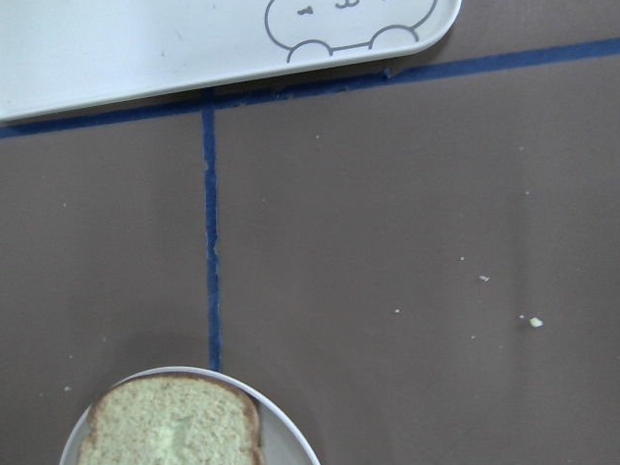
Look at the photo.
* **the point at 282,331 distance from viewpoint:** 31.3 centimetres
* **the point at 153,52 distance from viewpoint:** 34.1 centimetres
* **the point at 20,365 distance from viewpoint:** 36.1 centimetres
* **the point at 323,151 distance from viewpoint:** 31.0 centimetres
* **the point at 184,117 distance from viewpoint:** 33.5 centimetres
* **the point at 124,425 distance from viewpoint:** 28.2 centimetres
